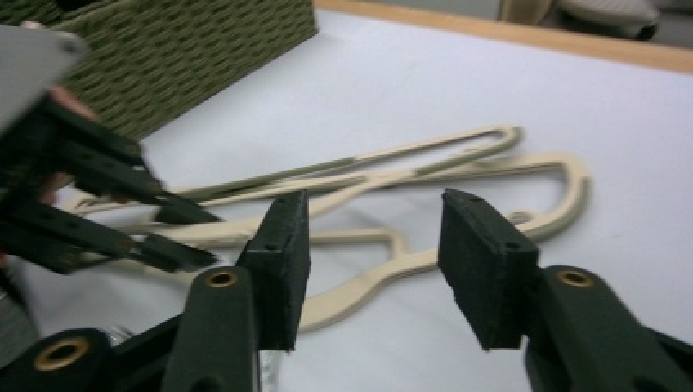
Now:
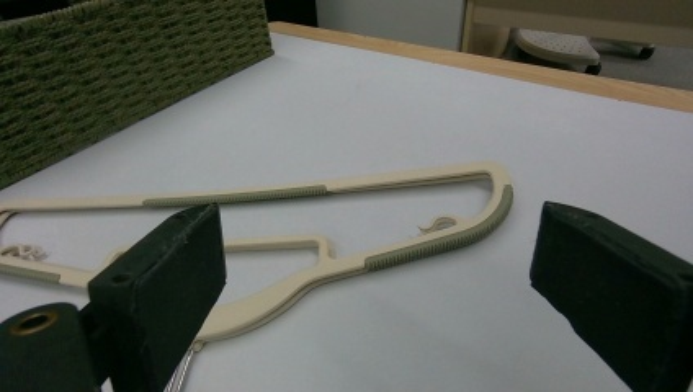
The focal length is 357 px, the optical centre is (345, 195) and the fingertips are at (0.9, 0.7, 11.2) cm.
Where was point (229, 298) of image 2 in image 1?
[314, 290]
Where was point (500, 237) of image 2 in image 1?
[577, 234]
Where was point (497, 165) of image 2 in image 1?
[574, 156]
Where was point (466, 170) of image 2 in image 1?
[538, 161]
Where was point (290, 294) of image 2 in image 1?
[369, 289]
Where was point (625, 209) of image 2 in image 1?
out of view
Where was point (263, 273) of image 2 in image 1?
[340, 266]
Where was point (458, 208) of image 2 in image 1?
[530, 201]
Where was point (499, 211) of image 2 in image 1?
[577, 206]
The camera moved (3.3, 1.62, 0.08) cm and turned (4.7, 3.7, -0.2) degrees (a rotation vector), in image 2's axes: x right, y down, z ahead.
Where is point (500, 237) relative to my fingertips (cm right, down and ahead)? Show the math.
Match in image 1: (577, 234)
Lens distortion: small
Corrected for the turn = (577, 234) rotated by (-4.7, -3.7, 0.2) degrees = (548, 263)
Parallax in x = 548 - 500 = 48 px
Pixels from centre = 548 - 345 = 203 px
Depth = (focal length * move right - pixels from centre * move ahead) / parallax = (357 * 3.3 - 203 * 0.08) / 48 = (1178.1 - 16.24) / 48 = 1161.86 / 48 = 24.2 cm
Right of the camera = (x - centre x) * depth / focal length = (500 - 345) * 24.2 / 357 = 10.5 cm
Down from the camera = (y - centre y) * depth / focal length = (237 - 195) * 24.2 / 357 = 2.8 cm
From the fingertips = (right, down, depth) - fingertips = (10.5, 2.8, 24.2) - (0.9, 0.7, 11.2) = (9.6, 2.1, 13.0) cm
Between the fingers? no
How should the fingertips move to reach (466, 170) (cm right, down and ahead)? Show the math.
Match in image 1: (538, 161)
Lens distortion: small
Corrected for the turn = (538, 161) rotated by (-4.7, -3.7, 0.2) degrees = (508, 192)
Parallax in x = 508 - 466 = 42 px
Pixels from centre = 508 - 345 = 163 px
Depth = (focal length * move right - pixels from centre * move ahead) / parallax = (357 * 3.3 - 163 * 0.08) / 42 = (1178.1 - 13.04) / 42 = 1165.06 / 42 = 27.7 cm
Right of the camera = (x - centre x) * depth / focal length = (466 - 345) * 27.7 / 357 = 9.4 cm
Down from the camera = (y - centre y) * depth / focal length = (170 - 195) * 27.7 / 357 = -1.9 cm
From the fingertips = (right, down, depth) - fingertips = (9.4, -1.9, 27.7) - (0.9, 0.7, 11.2) = (8.5, -2.6, 16.5) cm
Between the fingers? no
